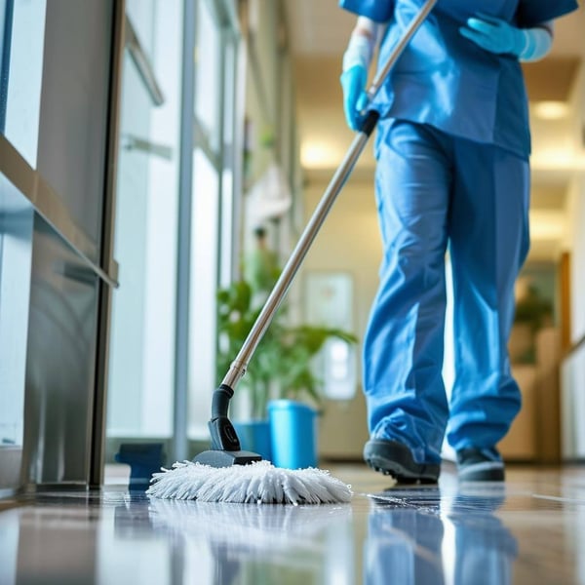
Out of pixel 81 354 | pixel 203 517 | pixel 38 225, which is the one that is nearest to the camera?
pixel 203 517

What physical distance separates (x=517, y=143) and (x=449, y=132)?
165mm

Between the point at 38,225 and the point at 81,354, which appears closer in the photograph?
the point at 38,225

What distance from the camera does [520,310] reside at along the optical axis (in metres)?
8.02

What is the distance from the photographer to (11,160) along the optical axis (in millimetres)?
896

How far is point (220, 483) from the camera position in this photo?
2.93ft

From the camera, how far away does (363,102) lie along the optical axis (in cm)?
177

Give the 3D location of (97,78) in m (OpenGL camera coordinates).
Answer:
(-0.30, 0.33, -1.40)

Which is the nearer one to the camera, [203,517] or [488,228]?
[203,517]

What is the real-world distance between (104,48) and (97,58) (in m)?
0.05

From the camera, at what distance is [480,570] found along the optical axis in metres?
0.41

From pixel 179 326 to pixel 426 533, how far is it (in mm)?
1909

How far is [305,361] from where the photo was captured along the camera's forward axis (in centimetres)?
404

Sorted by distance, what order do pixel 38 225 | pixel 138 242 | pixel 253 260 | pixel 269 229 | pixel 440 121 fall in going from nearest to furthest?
pixel 38 225, pixel 440 121, pixel 138 242, pixel 253 260, pixel 269 229

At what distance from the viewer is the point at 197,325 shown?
309 centimetres

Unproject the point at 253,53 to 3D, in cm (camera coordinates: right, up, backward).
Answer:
(-17, 109, -416)

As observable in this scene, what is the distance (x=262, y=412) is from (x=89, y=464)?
8.91 ft

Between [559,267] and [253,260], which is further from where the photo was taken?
[559,267]

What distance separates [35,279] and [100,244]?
1.06ft

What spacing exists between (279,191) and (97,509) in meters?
3.44

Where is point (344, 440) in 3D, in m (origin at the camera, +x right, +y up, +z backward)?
(0.40, -1.13, -7.00)

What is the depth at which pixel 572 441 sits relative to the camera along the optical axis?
19.5ft

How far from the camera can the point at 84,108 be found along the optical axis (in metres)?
1.31
